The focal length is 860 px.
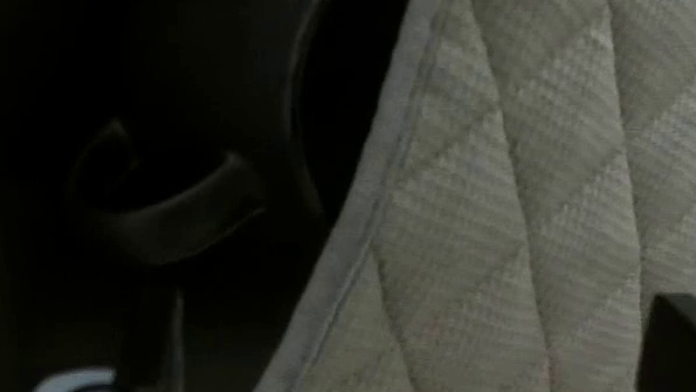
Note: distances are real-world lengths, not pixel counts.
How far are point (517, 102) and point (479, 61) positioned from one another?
0.02m

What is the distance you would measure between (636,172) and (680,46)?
0.141 feet

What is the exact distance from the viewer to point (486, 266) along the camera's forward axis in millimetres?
263

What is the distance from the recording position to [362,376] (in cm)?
24.8

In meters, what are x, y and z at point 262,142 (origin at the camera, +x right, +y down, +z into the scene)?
(-0.022, -0.014, 0.220)

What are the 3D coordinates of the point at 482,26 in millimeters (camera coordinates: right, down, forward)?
(34, -43, 228)

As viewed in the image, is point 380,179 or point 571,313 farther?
point 571,313

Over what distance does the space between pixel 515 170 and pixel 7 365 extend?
0.591ft

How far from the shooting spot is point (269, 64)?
0.707 ft

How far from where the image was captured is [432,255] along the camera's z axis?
0.24 m

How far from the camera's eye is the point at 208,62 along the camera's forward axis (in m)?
0.23

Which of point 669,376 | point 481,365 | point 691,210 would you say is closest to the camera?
point 669,376

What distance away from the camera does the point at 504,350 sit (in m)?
0.29

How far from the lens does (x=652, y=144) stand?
30.7cm

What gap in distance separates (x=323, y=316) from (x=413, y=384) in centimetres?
5.2

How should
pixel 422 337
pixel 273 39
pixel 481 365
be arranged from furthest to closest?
pixel 481 365
pixel 422 337
pixel 273 39

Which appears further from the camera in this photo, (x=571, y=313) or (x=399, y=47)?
(x=571, y=313)

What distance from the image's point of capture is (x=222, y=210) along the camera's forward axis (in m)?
0.23

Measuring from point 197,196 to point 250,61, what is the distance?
38 millimetres

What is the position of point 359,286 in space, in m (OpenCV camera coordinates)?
(0.003, 0.024, 0.230)

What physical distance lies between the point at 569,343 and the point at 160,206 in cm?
16.4

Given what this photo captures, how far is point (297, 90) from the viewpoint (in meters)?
0.21

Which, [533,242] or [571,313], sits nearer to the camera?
[533,242]
